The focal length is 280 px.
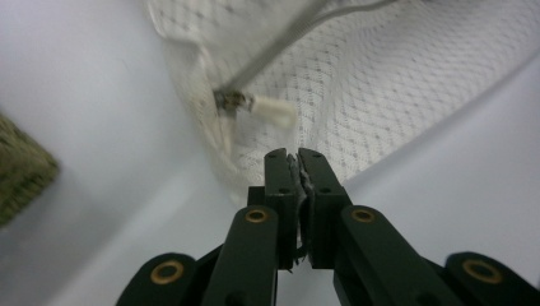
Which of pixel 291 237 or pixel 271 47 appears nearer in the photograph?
pixel 291 237

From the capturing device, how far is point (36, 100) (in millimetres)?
146

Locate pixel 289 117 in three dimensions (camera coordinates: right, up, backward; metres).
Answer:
(0.008, 0.014, -0.107)

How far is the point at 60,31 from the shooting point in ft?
0.537

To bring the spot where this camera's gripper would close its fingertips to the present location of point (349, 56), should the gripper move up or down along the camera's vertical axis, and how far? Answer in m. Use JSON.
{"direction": "up", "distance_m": 0.055}

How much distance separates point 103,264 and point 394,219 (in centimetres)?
13.2

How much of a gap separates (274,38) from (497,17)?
147 millimetres

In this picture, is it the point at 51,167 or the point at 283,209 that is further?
the point at 51,167

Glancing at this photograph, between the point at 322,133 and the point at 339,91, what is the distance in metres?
0.025

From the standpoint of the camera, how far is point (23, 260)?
0.117m

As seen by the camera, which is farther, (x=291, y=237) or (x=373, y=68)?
(x=373, y=68)

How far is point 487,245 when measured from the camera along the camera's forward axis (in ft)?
0.424

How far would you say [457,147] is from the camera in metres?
0.148

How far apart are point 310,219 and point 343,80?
3.01 inches

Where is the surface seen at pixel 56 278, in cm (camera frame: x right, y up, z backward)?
(-8.9, -5.2, -11.5)

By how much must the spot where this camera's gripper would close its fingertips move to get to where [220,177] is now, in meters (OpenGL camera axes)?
(-0.032, -0.004, -0.013)

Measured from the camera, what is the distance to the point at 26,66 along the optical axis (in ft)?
0.503

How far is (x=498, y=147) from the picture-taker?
150 mm

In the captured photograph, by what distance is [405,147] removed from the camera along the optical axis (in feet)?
0.476

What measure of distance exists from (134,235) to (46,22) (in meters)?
0.144

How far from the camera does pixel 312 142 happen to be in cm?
11.0

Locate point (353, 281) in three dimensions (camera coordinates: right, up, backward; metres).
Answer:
(0.020, -0.031, -0.066)

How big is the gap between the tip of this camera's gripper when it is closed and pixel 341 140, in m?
0.025

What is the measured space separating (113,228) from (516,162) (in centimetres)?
20.6

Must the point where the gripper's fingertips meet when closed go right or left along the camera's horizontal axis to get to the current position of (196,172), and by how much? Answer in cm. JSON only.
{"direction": "left", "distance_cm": 4.6}
